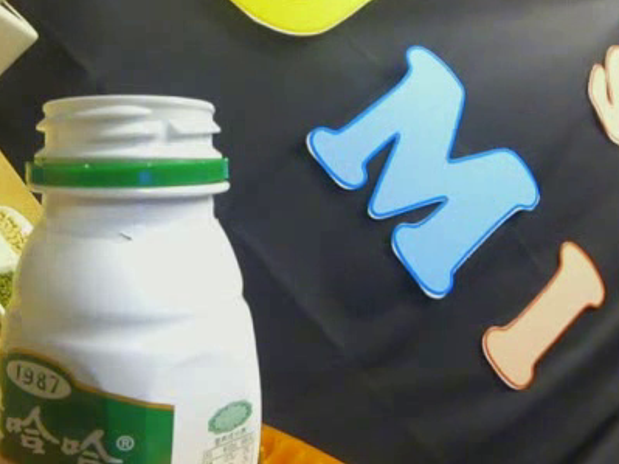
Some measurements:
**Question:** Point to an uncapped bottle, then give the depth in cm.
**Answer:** (129,379), 7.5 cm

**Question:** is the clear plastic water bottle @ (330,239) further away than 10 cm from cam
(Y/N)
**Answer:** I don't see any clear plastic water bottle in this image.

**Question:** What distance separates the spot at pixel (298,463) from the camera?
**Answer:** 11.7 cm.

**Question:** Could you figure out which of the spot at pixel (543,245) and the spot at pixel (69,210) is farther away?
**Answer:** The spot at pixel (543,245).

